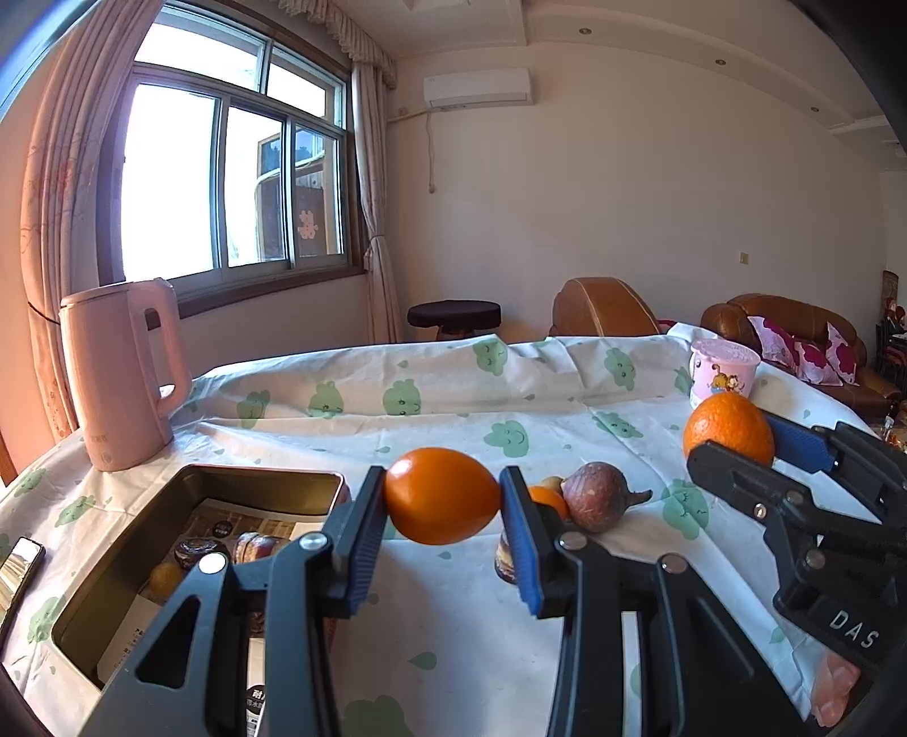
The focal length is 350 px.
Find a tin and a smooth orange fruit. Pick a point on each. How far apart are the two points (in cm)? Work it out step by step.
Tin: pixel (271, 488), depth ≈ 22.9 cm
Smooth orange fruit: pixel (440, 494), depth ≈ 10.1 cm
Offset across the image ≈ 13.5 cm
Depth offset = 22.9 - 10.1 = 12.8 cm
Distance = √(offset across the image² + depth offset²) = √(13.5² + 12.8²) = 18.6 cm
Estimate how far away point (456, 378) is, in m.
0.414
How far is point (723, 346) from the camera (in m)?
0.351
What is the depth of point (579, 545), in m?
0.075
